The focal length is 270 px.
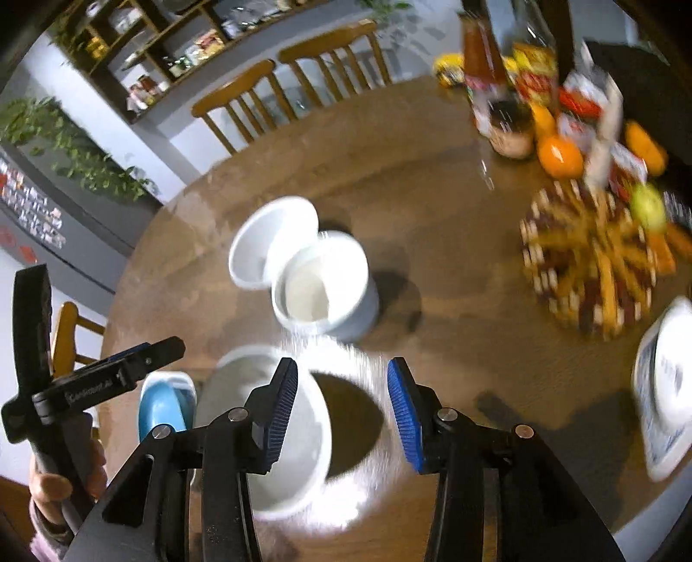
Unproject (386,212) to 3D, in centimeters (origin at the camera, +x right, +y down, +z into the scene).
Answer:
(4.7, -9.3, 28.8)

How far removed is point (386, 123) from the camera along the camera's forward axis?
37.6cm

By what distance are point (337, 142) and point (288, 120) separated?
0.919m

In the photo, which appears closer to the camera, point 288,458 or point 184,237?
point 288,458

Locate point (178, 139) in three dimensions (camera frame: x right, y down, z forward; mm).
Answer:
(-919, -867, 1086)

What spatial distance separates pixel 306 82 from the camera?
842 mm

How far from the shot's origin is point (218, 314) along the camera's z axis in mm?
320

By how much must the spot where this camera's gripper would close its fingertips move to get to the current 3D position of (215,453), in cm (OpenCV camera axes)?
(-3.6, 0.7, -7.2)

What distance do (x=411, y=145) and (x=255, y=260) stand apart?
0.265 meters

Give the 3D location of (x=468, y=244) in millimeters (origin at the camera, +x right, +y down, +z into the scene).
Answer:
(120, -48, 234)

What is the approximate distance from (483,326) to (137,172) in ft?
5.410

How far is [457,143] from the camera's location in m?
0.300

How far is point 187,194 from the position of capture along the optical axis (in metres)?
0.569

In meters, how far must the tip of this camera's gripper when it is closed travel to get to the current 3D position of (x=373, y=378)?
0.095

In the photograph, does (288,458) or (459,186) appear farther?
(459,186)

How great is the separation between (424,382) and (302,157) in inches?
15.60

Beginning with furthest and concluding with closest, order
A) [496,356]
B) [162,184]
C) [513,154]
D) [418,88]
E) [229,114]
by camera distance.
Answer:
[162,184], [229,114], [418,88], [513,154], [496,356]

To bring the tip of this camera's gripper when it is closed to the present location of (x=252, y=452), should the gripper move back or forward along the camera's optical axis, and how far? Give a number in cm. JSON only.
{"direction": "back", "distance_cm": 6.4}

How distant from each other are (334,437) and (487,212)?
0.865 ft

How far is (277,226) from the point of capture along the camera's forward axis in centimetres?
31.0

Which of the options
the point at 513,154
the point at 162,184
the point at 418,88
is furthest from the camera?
the point at 162,184

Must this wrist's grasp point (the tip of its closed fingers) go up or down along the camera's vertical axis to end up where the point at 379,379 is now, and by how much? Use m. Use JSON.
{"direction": "down", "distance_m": 0.034}

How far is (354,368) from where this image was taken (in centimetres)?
22.5

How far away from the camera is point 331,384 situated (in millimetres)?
226

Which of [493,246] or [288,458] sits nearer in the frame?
[288,458]

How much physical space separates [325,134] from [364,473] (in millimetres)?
505

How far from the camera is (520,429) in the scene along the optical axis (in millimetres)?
65
